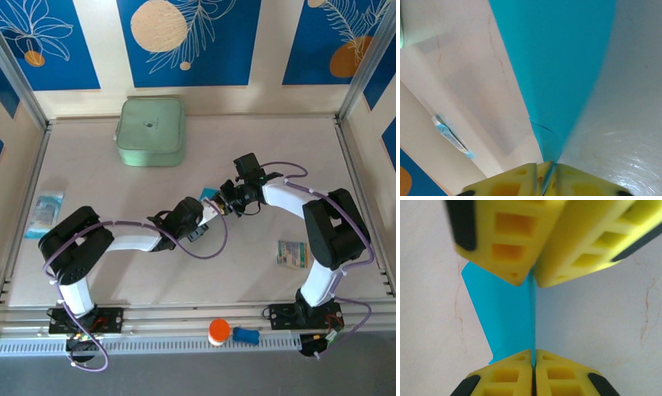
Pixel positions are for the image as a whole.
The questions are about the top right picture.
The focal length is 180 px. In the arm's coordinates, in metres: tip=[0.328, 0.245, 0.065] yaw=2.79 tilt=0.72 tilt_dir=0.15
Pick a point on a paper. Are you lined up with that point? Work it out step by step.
Paper: at (558, 59)
Going straight down, the gripper lands at: (592, 114)
Offset right in the picture ~ -0.029 m
Offset up in the picture ~ 0.033 m
Picture right, in the arm's axes = (cos(yaw), sin(yaw)) = (cos(2.79), sin(2.79)) = (-0.939, 0.344)
Picture up, in the arm's axes = (-sin(yaw), cos(yaw)) = (-0.344, -0.939)
Move = offset right * picture right + offset up * picture up = -0.029 * (-0.939, 0.344) + 0.033 * (-0.344, -0.939) = (0.016, -0.041) m
Target = tip + move = (0.328, 0.245) + (0.016, -0.041) = (0.344, 0.204) m
Length of the move = sqrt(0.016**2 + (-0.041)**2) = 0.044 m
Lined up (within 0.02 m)? 0.044 >= 0.02, so no
